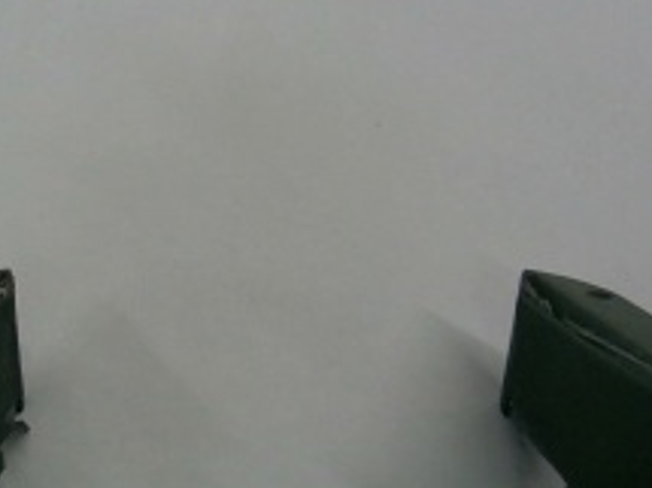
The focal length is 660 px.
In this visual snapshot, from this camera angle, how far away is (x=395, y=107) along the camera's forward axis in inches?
5.58

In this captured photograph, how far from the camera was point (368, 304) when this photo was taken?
0.383 feet

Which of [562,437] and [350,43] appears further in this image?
[350,43]

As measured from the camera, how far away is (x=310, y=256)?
120 millimetres

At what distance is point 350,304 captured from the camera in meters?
0.116

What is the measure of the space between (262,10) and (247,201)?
0.173ft

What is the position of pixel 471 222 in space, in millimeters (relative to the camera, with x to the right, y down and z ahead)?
(26, -4, 130)

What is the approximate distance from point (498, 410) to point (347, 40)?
8.5 cm

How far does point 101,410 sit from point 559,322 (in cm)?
6.6

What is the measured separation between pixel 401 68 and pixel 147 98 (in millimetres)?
55

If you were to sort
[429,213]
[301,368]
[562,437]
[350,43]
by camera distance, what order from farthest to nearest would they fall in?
1. [350,43]
2. [429,213]
3. [301,368]
4. [562,437]

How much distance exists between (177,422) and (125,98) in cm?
6.9

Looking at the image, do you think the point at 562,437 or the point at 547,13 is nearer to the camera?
the point at 562,437

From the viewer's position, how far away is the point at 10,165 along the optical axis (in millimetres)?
119

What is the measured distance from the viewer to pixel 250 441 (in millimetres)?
101

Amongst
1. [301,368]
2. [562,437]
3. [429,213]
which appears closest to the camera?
[562,437]

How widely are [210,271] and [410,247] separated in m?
0.037

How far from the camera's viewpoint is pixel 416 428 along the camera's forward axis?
0.107 meters

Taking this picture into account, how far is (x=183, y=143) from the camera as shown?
5.05 inches

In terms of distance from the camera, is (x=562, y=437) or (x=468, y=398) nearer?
(x=562, y=437)

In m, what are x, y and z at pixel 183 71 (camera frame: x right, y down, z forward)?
(-0.030, -0.037, 0.138)

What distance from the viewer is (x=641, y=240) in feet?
0.440

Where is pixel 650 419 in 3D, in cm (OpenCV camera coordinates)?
(3.1, 1.8, 7.1)
